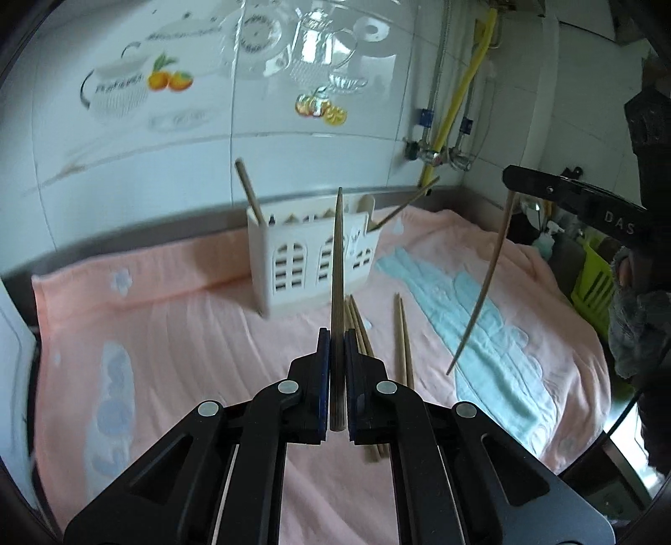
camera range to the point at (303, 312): 368 mm
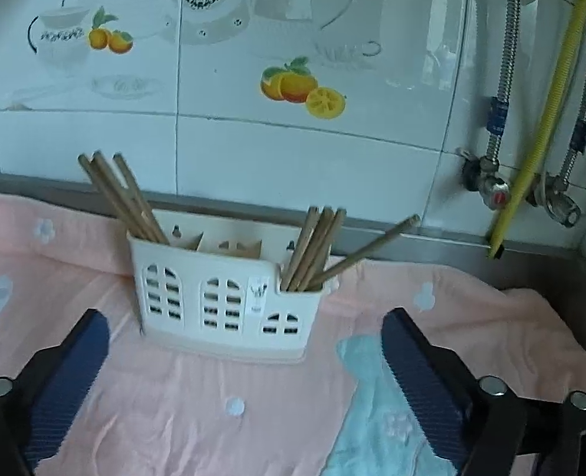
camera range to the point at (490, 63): 358 mm
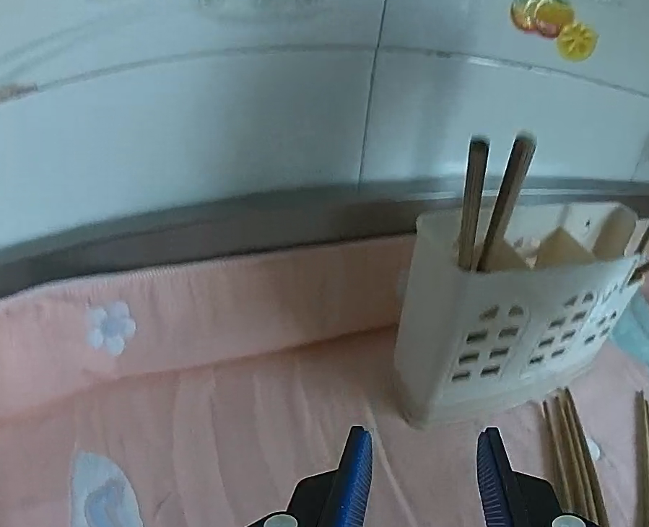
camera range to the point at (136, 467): 269 mm
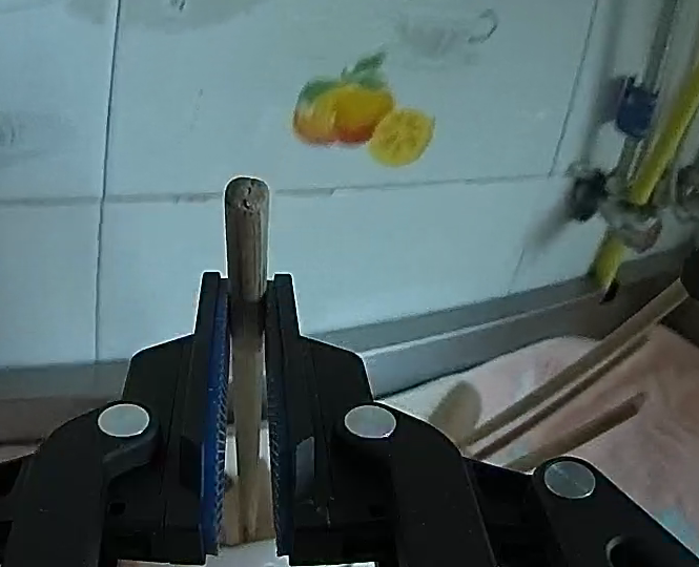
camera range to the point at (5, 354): 330 mm
